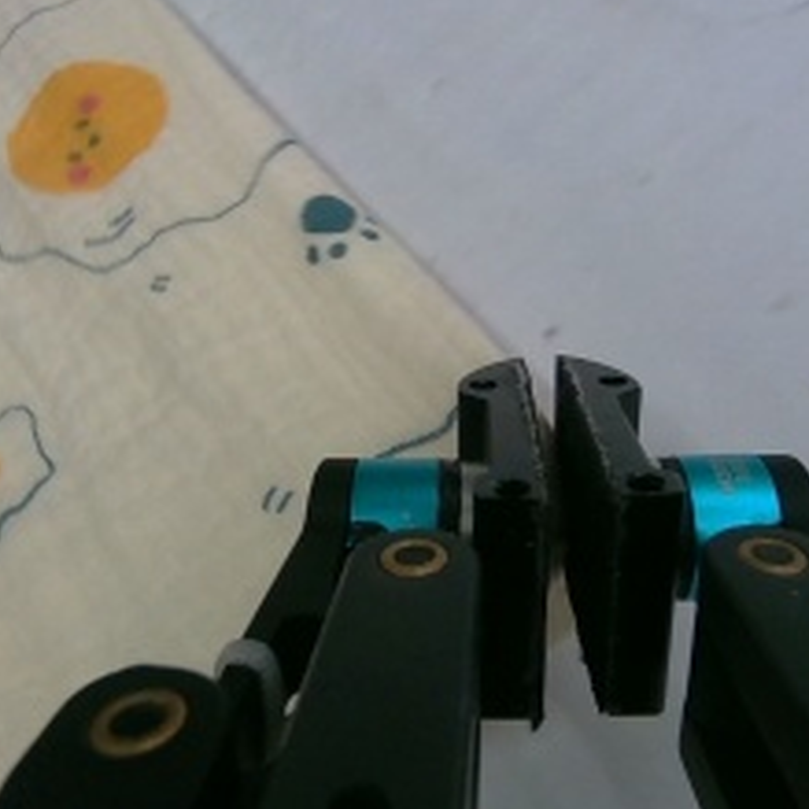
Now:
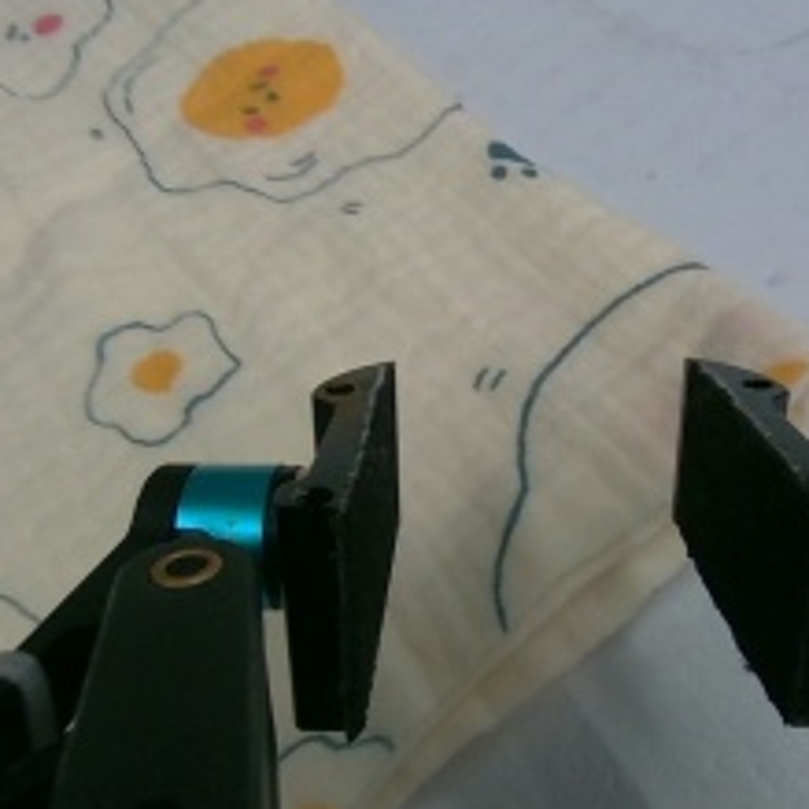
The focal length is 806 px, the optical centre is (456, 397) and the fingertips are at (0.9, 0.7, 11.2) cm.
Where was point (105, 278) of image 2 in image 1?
out of view
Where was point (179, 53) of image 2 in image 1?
[11, 78]
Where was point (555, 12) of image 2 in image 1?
out of view
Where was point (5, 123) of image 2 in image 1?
out of view
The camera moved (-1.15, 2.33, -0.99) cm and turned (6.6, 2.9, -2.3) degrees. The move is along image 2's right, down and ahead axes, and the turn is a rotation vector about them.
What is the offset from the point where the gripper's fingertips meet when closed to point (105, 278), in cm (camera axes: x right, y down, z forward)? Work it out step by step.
Same point in image 1: out of view, so can't triangulate
Depth by eye ≈ 16.8 cm
Right of the camera = (x - centre x) × depth / focal length = (105 - 456) × 16.8 / 806 = -7.3 cm
Down from the camera = (y - centre y) × depth / focal length = (278 - 397) × 16.8 / 806 = -2.5 cm
Offset = (right, down, depth) - fingertips = (-7.3, -2.5, 16.8) - (0.9, 0.7, 11.2) = (-8.2, -3.2, 5.6) cm
Between the fingers? no
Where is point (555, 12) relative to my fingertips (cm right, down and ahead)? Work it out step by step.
Same point in image 1: out of view, so can't triangulate
Depth by eye ≈ 19.4 cm
Right of the camera = (x - centre x) × depth / focal length = (555 - 456) × 19.4 / 806 = 2.4 cm
Down from the camera = (y - centre y) × depth / focal length = (12 - 397) × 19.4 / 806 = -9.3 cm
Offset = (right, down, depth) - fingertips = (2.4, -9.3, 19.4) - (0.9, 0.7, 11.2) = (1.5, -10.0, 8.2) cm
Between the fingers? no
